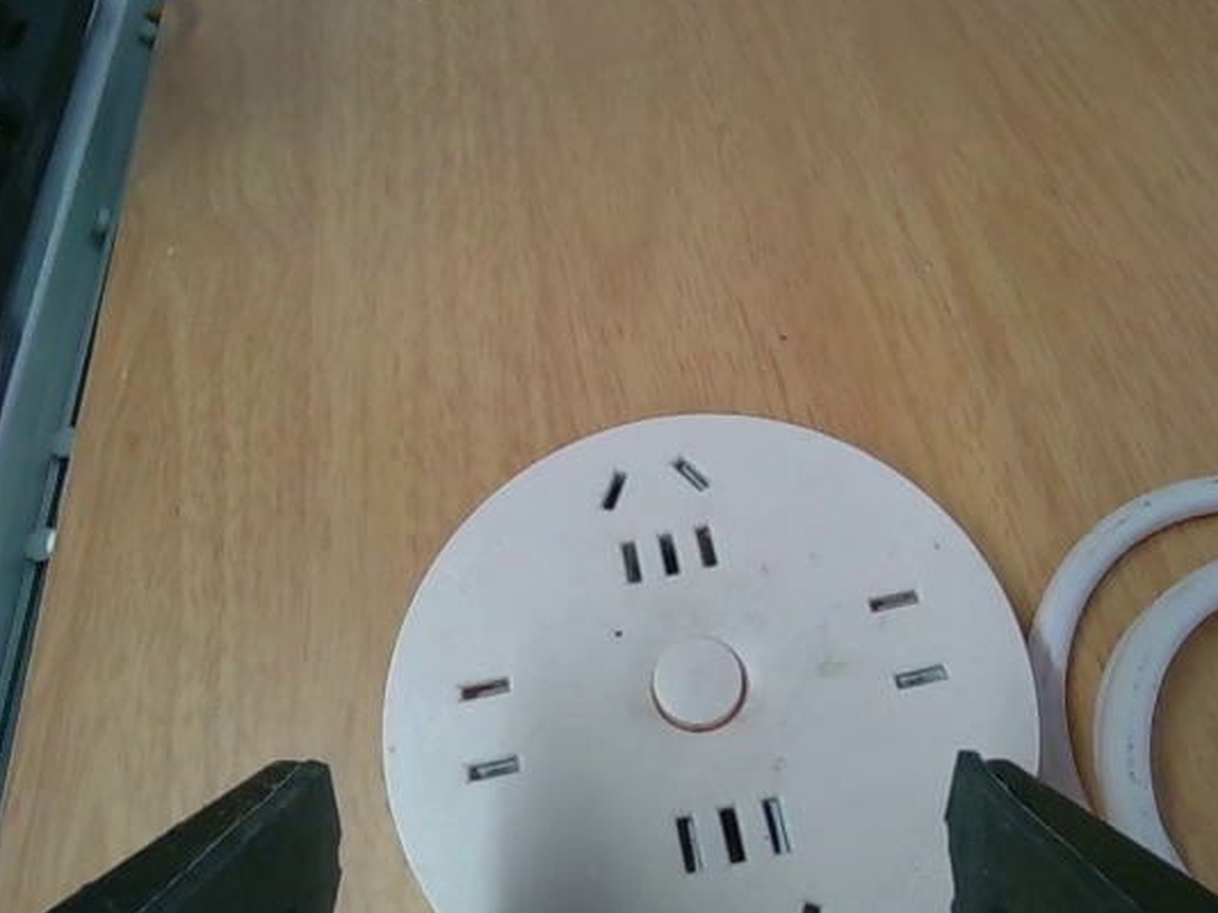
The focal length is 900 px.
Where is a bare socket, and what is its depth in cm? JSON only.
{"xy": [708, 706], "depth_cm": 13.5}
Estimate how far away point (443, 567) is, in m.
0.153
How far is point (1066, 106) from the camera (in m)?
0.233
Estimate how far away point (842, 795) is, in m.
0.128
